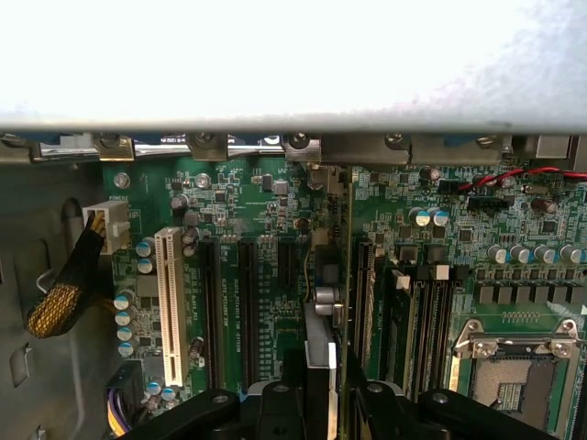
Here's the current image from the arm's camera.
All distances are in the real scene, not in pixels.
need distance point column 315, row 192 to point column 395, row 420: 12.5 centimetres.
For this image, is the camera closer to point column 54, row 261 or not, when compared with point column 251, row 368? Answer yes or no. Yes.
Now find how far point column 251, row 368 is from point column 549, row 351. 17.5 centimetres.
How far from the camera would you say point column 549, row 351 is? 21.0 centimetres.
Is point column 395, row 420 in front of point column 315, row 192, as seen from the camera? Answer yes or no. Yes.
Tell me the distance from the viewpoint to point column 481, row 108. 3.7 centimetres.
